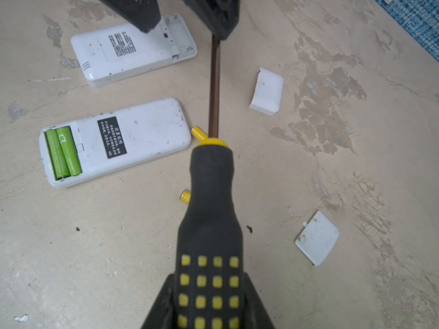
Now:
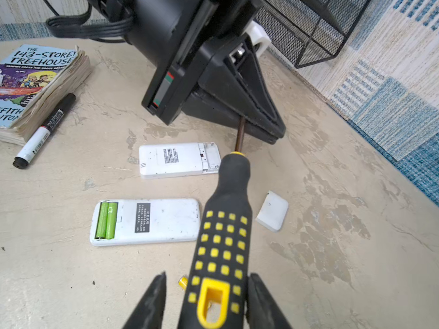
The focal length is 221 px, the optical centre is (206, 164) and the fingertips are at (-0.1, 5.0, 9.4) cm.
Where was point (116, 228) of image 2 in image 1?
[81, 160]
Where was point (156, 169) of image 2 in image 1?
[108, 67]
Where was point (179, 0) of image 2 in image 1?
out of view
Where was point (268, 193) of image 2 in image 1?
[259, 70]
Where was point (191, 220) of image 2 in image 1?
[176, 125]
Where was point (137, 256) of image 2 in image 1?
[121, 184]
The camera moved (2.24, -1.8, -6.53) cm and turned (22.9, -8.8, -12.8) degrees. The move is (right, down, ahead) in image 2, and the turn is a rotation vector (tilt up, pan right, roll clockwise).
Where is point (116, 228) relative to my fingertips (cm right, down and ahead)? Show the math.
In image 1: (81, 160)
Lens distortion: small
Corrected for the turn = (81, 160) rotated by (-22.9, 8.8, 12.8) degrees = (112, 224)
Shift in x = 112 - 116 = -4 px, too small to triangulate
Estimated depth ≈ 26.6 cm
Right of the camera ≈ -10.9 cm
Down from the camera ≈ 7.3 cm
Offset = (right, down, depth) - fingertips = (-10.9, 7.3, 26.6) - (-0.1, 5.0, 9.4) = (-10.8, 2.3, 17.2) cm
Between the fingers? no
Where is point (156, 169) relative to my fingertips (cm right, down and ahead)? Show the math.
In image 1: (108, 67)
Lens distortion: small, but non-square pixels can throw off triangulation
Estimated depth ≈ 32.2 cm
Right of the camera = (x - centre x) * depth / focal length = (156 - 206) * 32.2 / 221 = -7.3 cm
Down from the camera = (y - centre y) * depth / focal length = (169 - 164) * 32.2 / 221 = 0.7 cm
Offset = (right, down, depth) - fingertips = (-7.3, 0.7, 32.2) - (-0.1, 5.0, 9.4) = (-7.2, -4.3, 22.8) cm
Between the fingers? no
